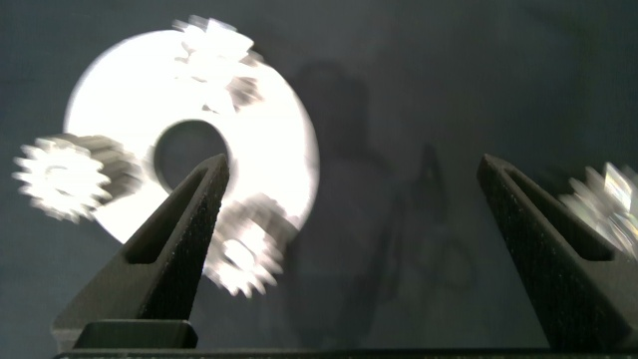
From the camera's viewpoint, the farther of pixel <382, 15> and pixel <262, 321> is pixel <262, 321>.
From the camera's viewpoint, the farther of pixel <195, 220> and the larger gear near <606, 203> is the larger gear near <606, 203>.
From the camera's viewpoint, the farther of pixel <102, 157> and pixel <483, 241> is pixel <483, 241>.
